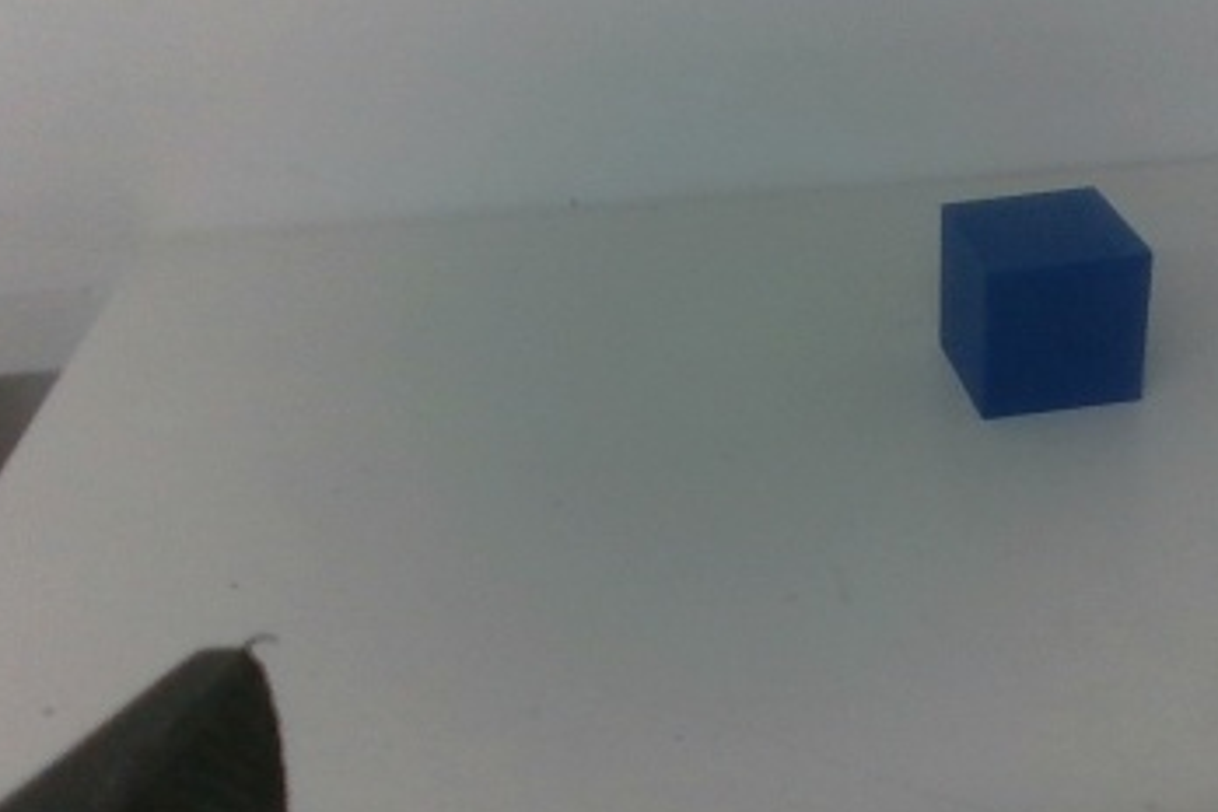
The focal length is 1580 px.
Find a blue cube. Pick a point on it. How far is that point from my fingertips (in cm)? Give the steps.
Where the fingertips would meet: at (765, 757), depth ≈ 11.9 cm
Blue cube: at (1044, 257), depth ≈ 45.4 cm
Ahead = object depth - fingertip depth = 45.4 - 11.9 = 33.5 cm
Right of the fingertips ≈ 9.1 cm
Down from the fingertips ≈ -5.6 cm
Total distance = sqrt(ahead^2 + right^2 + down^2) = sqrt(33.5^2 + 9.1^2 + (-5.6)^2) = 35.2 cm
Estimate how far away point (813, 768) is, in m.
0.354
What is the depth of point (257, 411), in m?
0.504
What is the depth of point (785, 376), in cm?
50.6
